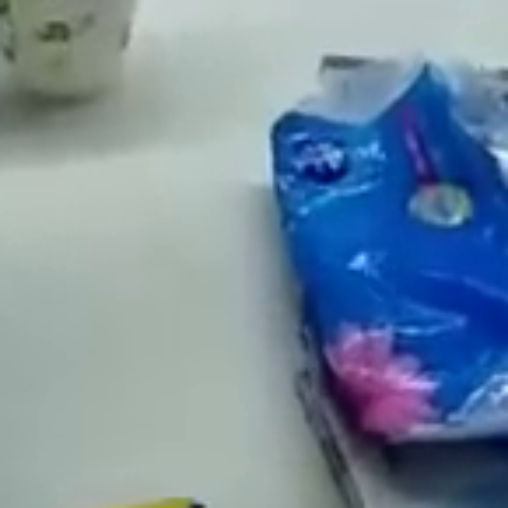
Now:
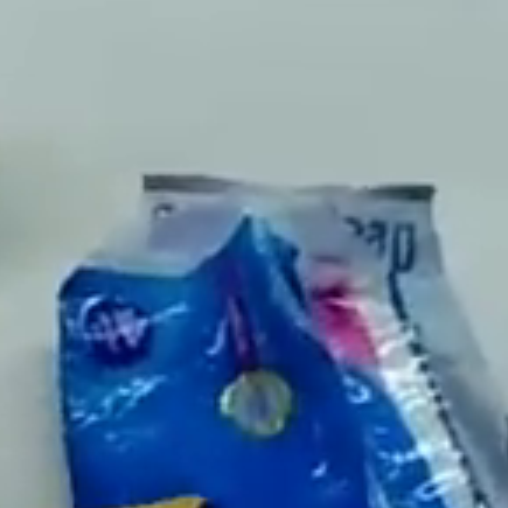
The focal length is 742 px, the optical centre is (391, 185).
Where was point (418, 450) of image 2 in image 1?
out of view
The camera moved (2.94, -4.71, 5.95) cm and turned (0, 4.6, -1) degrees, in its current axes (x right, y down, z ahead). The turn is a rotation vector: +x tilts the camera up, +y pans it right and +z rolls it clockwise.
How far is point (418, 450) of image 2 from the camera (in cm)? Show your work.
Same point in image 1: out of view, so can't triangulate
Depth by eye ≈ 20.0 cm
